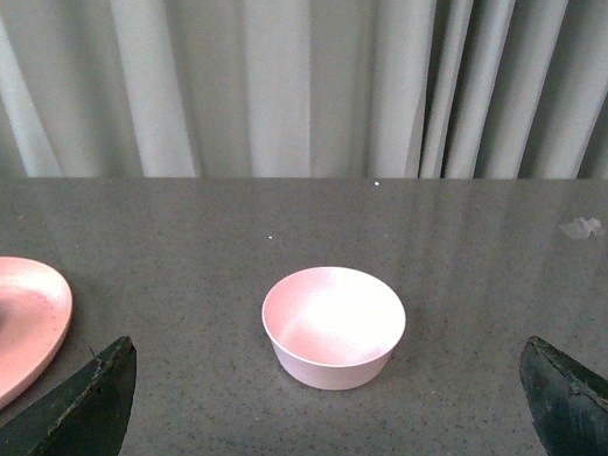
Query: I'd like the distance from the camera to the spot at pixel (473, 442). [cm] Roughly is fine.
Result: Maybe 34 centimetres.
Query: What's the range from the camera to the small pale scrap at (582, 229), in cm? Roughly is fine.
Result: Around 61 centimetres.
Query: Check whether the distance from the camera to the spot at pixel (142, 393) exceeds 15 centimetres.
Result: Yes.
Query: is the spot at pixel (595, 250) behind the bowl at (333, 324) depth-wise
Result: Yes.
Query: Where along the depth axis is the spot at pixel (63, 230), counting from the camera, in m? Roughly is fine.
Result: 0.59 metres from the camera.
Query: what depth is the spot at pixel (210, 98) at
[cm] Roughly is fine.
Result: It's roughly 70 centimetres from the lens.
